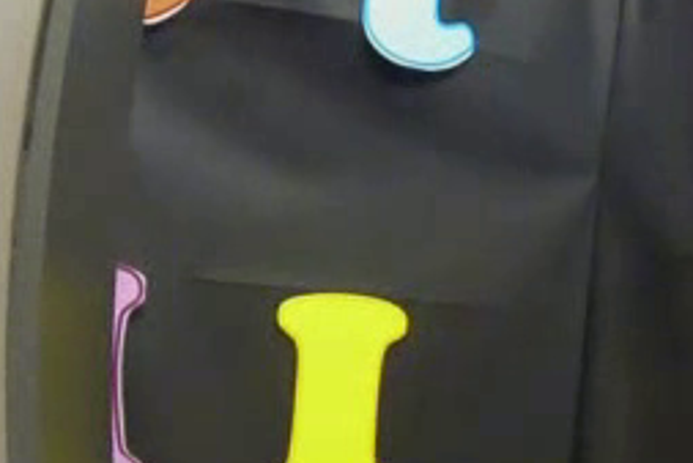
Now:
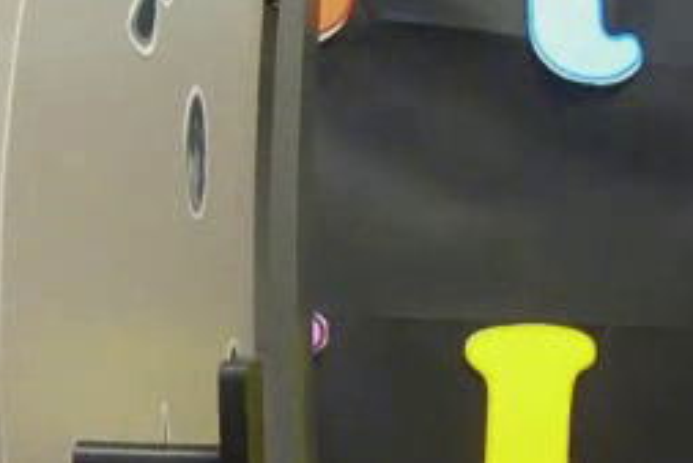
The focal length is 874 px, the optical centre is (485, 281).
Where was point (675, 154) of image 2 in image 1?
[503, 140]
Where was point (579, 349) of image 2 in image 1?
[391, 320]
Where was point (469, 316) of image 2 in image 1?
[285, 283]
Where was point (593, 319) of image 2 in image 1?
[407, 293]
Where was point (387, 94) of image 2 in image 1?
[225, 71]
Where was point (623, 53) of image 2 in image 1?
[455, 41]
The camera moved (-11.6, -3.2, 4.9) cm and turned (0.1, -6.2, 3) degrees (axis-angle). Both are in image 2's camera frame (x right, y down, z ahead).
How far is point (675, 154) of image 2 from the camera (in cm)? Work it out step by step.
In image 1: (503, 140)
Lens distortion: too large to triangulate
Depth by eye: about 116.8 cm
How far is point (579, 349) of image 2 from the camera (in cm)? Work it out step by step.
In image 1: (391, 320)
Lens distortion: too large to triangulate
Depth by eye: about 111.5 cm
